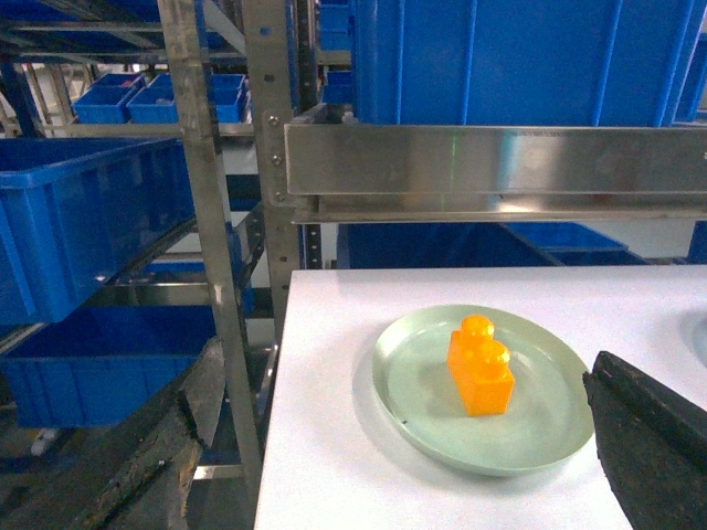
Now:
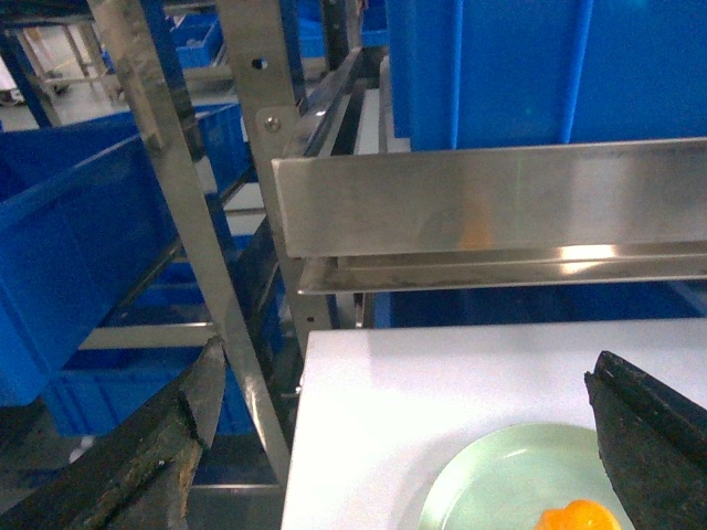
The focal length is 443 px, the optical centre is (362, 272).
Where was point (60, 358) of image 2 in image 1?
[84, 293]
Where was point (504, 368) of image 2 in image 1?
[433, 289]
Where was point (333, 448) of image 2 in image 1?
[313, 328]
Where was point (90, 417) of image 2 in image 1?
[56, 407]
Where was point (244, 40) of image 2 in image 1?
[261, 61]
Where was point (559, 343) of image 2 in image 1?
[471, 277]
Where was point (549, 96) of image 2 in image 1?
[453, 95]
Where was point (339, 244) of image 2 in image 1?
[323, 185]
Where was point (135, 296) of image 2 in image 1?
[133, 270]
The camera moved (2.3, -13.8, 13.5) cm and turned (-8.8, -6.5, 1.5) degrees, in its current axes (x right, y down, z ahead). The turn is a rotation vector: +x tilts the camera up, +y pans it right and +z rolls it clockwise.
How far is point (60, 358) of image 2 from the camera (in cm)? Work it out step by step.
In image 1: (84, 293)
Lens distortion: small
With the camera's turn undone = (84, 293) rotated by (8.8, 6.5, -1.5) degrees = (149, 232)
Parallax in y = 232 - 358 = -126 px
Pixels from centre = 232 - 272 = -40 px
Depth = (focal length * move down - pixels from centre * move ahead) / parallax = (443 * (-13.8) - (-40) * 13.5) / (-126) = (-6113.4 - (-540)) / (-126) = -5573.4 / (-126) = 44.2 cm
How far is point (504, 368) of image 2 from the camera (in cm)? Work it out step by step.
In image 1: (433, 289)
Lens distortion: small
With the camera's turn undone = (433, 289) rotated by (8.8, 6.5, -1.5) degrees = (486, 218)
Parallax in y = 218 - 368 = -150 px
Pixels from centre = 218 - 272 = -54 px
Depth = (focal length * move down - pixels from centre * move ahead) / parallax = (443 * (-13.8) - (-54) * 13.5) / (-150) = (-6113.4 - (-729)) / (-150) = -5384.4 / (-150) = 35.9 cm
